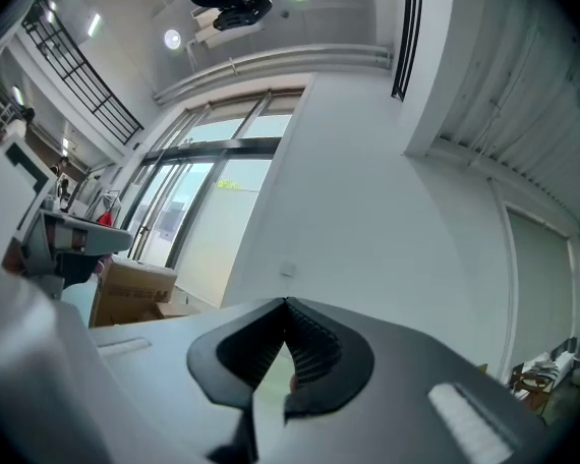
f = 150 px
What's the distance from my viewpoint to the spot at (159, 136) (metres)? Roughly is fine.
2.77
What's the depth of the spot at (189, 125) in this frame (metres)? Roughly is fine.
2.64
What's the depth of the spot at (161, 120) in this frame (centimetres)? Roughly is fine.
268
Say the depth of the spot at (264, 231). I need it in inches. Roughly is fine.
42
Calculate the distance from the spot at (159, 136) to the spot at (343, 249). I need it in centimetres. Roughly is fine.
481
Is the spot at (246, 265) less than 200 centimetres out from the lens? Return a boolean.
True
